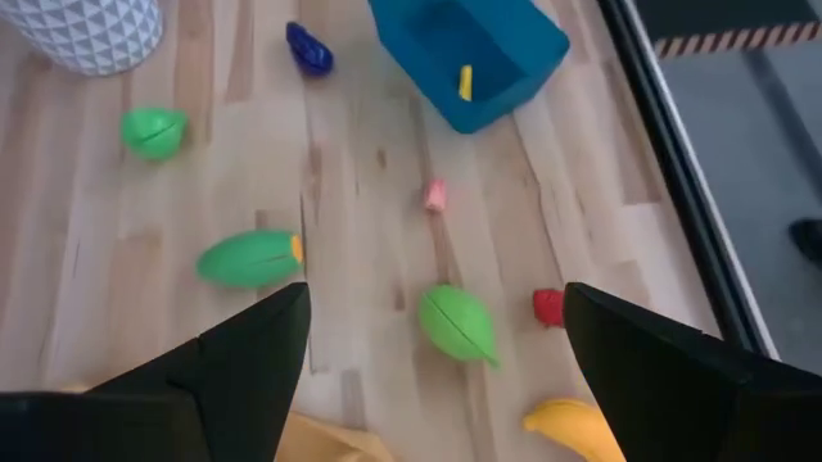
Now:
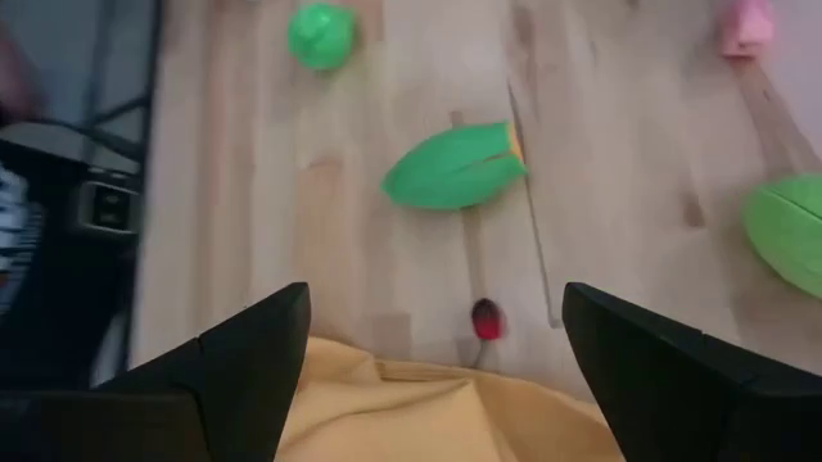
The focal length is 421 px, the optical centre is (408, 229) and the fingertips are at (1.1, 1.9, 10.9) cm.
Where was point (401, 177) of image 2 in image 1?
[212, 261]
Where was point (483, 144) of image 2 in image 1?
[275, 246]
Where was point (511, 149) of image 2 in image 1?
[293, 252]
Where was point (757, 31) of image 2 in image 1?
[436, 200]
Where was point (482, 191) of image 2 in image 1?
[272, 277]
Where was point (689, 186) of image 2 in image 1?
[398, 284]
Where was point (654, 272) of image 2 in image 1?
[374, 337]
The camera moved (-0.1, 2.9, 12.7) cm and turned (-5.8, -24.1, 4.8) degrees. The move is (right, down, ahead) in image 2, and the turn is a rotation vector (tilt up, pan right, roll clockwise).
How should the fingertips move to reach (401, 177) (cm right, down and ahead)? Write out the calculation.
In image 1: (212, 261)
Lens distortion: small
With the camera's turn undone = (212, 261) rotated by (5.8, 24.1, -4.8) degrees = (403, 224)
Parallax in y = 224 - 177 = 47 px
Pixels from centre = 224 - 229 = -5 px
Depth = (focal length * move down - pixels from centre * move ahead) / parallax = (421 * 2.9 - (-5) * 12.7) / 47 = (1220.9 - (-63.5)) / 47 = 1284.4 / 47 = 27.3 cm
Right of the camera = (x - centre x) * depth / focal length = (401 - 408) * 27.3 / 421 = -0.5 cm
Down from the camera = (y - centre y) * depth / focal length = (177 - 229) * 27.3 / 421 = -3.4 cm
Offset = (right, down, depth) - fingertips = (-0.5, -3.4, 27.3) - (1.1, 1.9, 10.9) = (-1.6, -5.3, 16.4) cm
Between the fingers? no
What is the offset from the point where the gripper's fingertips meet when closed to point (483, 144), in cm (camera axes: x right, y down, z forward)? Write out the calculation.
In image 1: (275, 246)
Lens distortion: small
With the camera's turn undone = (275, 246) rotated by (5.8, 24.1, -4.8) degrees = (456, 206)
Parallax in y = 206 - 144 = 62 px
Pixels from centre = 206 - 229 = -23 px
Depth = (focal length * move down - pixels from centre * move ahead) / parallax = (421 * 2.9 - (-23) * 12.7) / 62 = (1220.9 - (-292.1)) / 62 = 1513 / 62 = 24.4 cm
Right of the camera = (x - centre x) * depth / focal length = (483 - 408) * 24.4 / 421 = 4.3 cm
Down from the camera = (y - centre y) * depth / focal length = (144 - 229) * 24.4 / 421 = -4.9 cm
Offset = (right, down, depth) - fingertips = (4.3, -4.9, 24.4) - (1.1, 1.9, 10.9) = (3.2, -6.8, 13.5) cm
Between the fingers? no
